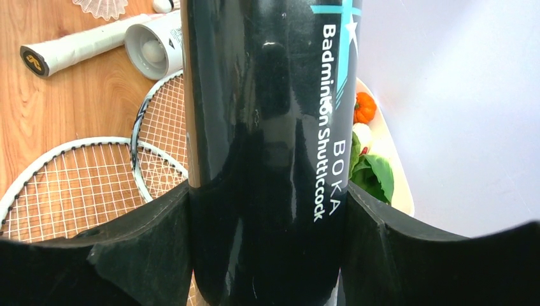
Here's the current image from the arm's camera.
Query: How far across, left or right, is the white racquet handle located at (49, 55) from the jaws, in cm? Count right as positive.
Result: -20.0
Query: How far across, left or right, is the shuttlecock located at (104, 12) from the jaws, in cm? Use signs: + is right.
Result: -20.3
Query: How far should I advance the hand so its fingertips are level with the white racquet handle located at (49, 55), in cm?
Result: 15.1
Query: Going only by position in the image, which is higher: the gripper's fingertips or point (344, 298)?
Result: the gripper's fingertips
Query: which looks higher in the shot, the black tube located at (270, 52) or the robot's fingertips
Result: the black tube located at (270, 52)
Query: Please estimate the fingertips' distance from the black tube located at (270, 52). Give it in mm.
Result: 87
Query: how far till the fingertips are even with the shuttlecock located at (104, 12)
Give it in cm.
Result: 27.5
